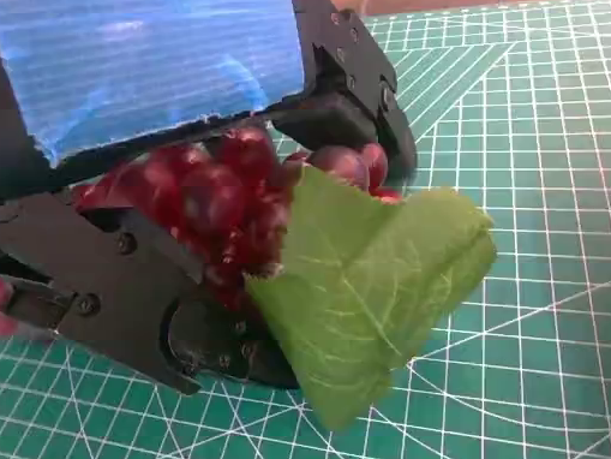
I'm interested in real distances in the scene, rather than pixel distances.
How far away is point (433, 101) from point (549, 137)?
0.052 meters

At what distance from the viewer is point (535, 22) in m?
0.235

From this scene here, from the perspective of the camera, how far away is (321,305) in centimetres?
9.2

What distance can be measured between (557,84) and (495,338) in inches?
4.94

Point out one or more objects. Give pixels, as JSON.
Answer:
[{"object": "red grapes", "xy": [211, 196]}]

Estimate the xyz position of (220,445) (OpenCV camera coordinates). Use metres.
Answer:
(-0.023, 0.059, 0.129)

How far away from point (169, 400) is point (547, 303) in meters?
0.115

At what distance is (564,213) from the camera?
0.154m

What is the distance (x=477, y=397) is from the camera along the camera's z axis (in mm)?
122

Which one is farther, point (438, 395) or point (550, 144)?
point (550, 144)

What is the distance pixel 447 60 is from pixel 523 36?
0.129 ft

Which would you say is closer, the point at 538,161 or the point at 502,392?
the point at 502,392

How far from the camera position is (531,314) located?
134 mm

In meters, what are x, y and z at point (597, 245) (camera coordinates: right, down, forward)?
(0.089, 0.005, 0.144)

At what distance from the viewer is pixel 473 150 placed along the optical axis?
183mm

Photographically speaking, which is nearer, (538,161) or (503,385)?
(503,385)

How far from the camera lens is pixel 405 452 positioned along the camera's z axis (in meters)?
0.117

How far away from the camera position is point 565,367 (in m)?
0.122
